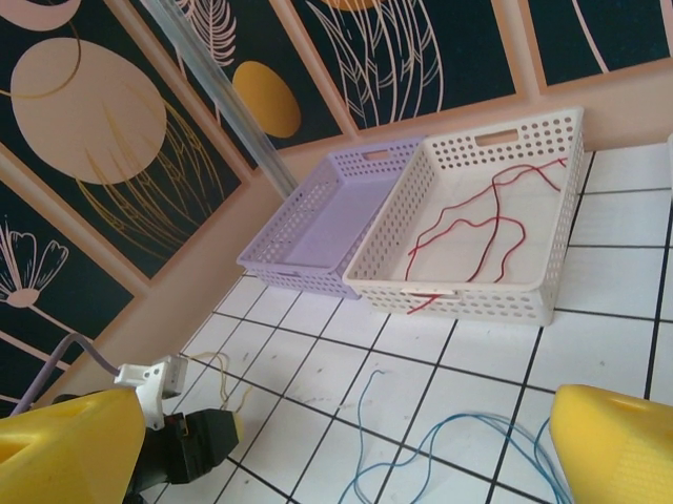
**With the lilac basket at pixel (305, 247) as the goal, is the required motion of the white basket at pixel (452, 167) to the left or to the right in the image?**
left

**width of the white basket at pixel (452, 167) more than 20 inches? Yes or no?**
no

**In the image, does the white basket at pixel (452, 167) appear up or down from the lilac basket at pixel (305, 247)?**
up

